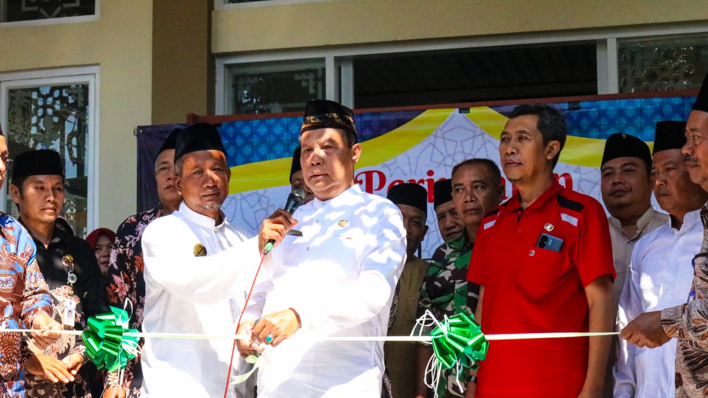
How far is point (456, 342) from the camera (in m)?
3.227
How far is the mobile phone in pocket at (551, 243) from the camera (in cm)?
362.3
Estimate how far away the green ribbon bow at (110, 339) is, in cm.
354.5
